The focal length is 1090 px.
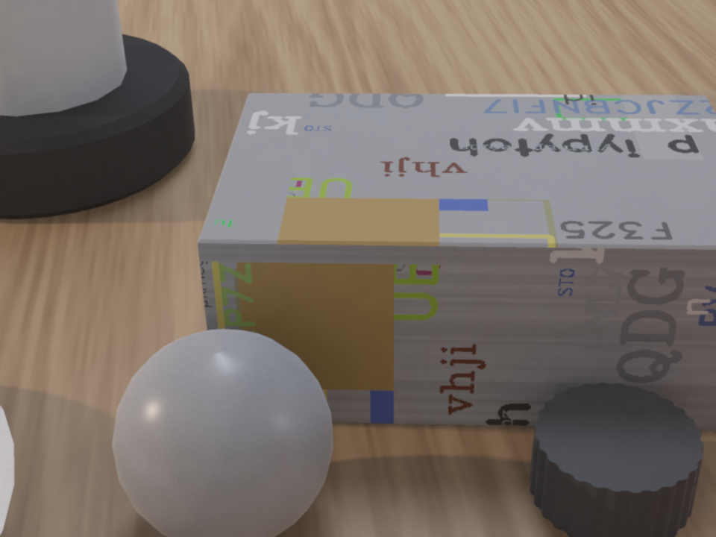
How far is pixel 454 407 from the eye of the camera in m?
0.325

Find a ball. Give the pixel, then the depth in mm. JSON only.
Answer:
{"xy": [223, 437], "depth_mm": 256}

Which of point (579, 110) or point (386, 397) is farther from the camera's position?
point (579, 110)

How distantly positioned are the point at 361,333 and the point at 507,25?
35.8 cm

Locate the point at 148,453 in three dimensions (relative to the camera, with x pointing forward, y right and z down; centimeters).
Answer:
(26.0, -5.0, 4.4)

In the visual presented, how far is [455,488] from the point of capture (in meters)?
0.307

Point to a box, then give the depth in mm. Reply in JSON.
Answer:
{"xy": [472, 249], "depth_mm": 295}

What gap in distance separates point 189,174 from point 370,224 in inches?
7.35

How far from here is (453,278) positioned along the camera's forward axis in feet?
0.986

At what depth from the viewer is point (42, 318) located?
0.382 metres

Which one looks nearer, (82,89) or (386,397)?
(386,397)

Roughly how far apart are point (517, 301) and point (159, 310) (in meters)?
0.140

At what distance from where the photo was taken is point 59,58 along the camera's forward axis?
0.436m

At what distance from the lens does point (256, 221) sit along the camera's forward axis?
307 mm

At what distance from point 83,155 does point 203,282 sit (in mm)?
149

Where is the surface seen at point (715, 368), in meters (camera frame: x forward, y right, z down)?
(0.312, 0.102, 0.029)

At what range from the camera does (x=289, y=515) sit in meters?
0.270

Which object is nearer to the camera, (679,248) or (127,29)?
(679,248)

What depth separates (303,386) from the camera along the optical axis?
27.2 centimetres
